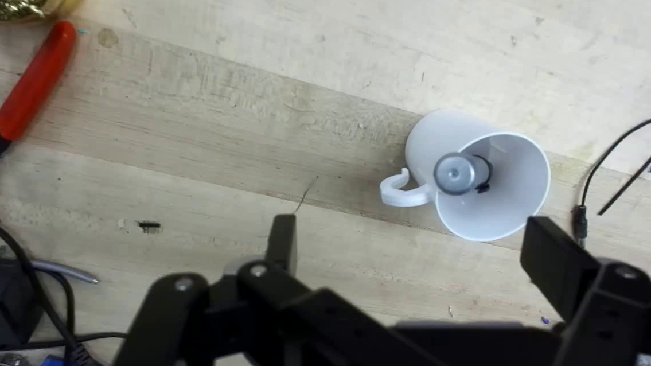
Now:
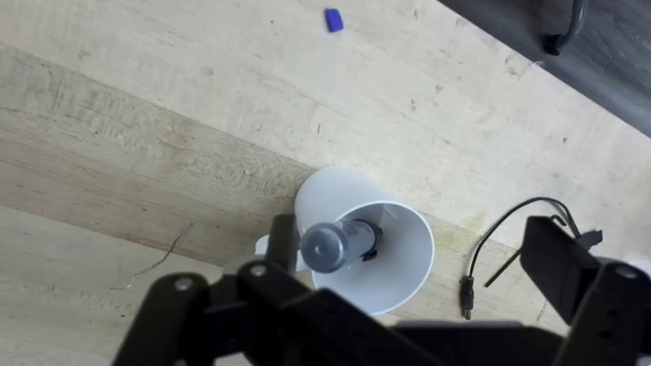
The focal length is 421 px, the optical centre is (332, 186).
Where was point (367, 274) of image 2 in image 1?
[481, 205]
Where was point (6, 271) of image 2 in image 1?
[179, 228]
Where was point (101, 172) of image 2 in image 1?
[242, 139]
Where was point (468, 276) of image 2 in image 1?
[580, 205]
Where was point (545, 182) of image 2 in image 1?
out of view
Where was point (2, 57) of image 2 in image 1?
[160, 52]
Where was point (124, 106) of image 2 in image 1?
[255, 80]
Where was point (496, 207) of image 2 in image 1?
[607, 134]
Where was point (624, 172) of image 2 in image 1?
out of view
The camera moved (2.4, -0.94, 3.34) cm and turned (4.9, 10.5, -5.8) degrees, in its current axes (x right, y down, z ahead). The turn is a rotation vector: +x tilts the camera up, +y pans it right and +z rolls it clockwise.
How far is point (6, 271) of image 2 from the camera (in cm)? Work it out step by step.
Same point in image 1: (179, 228)
Lens distortion: small
Corrected for the turn = (179, 228) rotated by (-4.9, -10.5, 5.8) degrees = (76, 249)
Disparity in x = 76 − 6 = 70 px
Pixels from centre = 76 − 332 = -256 px
Depth = (focal length × move right − pixels from centre × move ahead) / disparity = (421 × 2.4 − (-256) × 3.34) / 70 = (1010.4 − (-855.04)) / 70 = 1865.44 / 70 = 26.6 cm
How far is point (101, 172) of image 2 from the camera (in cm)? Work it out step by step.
Same point in image 1: (242, 139)
Lens distortion: small
Corrected for the turn = (242, 139) rotated by (-4.9, -10.5, 5.8) degrees = (162, 160)
Disparity in x = 162 − 101 = 61 px
Pixels from centre = 162 − 332 = -170 px
Depth = (focal length × move right − pixels from centre × move ahead) / disparity = (421 × 2.4 − (-170) × 3.34) / 61 = (1010.4 − (-567.8)) / 61 = 1578.2 / 61 = 25.9 cm
